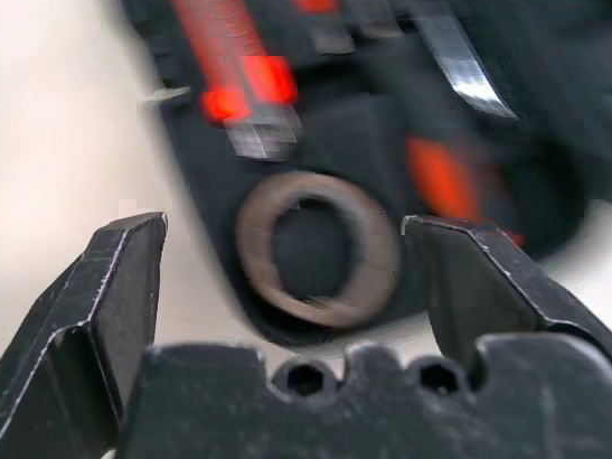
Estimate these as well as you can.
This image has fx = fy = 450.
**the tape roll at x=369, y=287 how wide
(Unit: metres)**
0.059 m

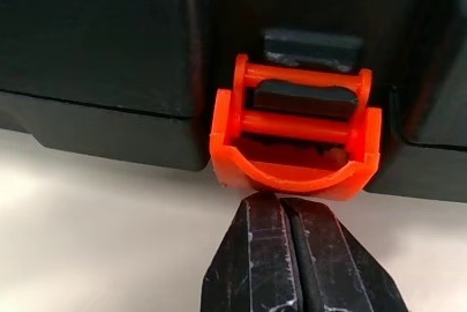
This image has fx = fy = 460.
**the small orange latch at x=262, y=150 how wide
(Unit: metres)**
0.027 m

